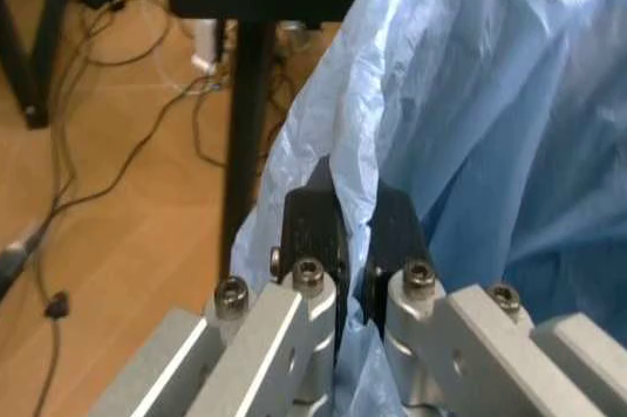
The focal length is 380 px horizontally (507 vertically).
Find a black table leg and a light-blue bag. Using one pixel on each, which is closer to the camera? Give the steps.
Black table leg: pixel (254, 54), depth ≈ 39.1 cm
Light-blue bag: pixel (502, 75), depth ≈ 15.2 cm
Comparison: 15.2 < 39.1
Closer: light-blue bag
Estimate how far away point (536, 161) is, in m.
0.186
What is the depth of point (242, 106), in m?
0.431
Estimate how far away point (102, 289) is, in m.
0.908
